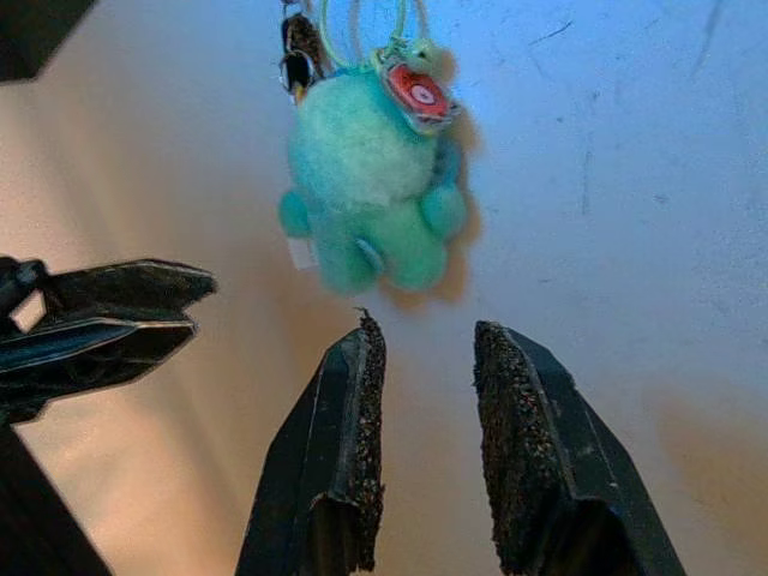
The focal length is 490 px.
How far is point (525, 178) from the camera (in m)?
0.175
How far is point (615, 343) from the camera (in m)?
0.171
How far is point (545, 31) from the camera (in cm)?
15.2
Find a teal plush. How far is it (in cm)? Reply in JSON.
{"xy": [377, 201], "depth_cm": 18.7}
